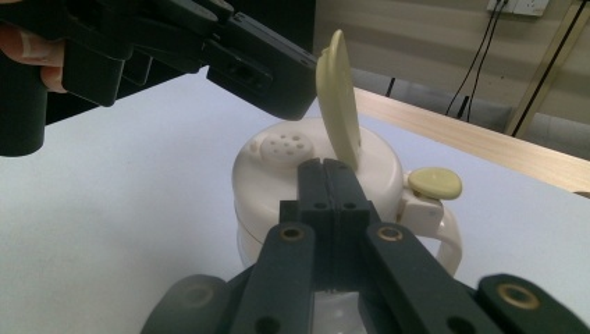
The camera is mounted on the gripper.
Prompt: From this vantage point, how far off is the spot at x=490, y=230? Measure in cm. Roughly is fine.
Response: 24

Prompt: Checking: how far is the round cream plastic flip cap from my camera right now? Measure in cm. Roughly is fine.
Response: 11

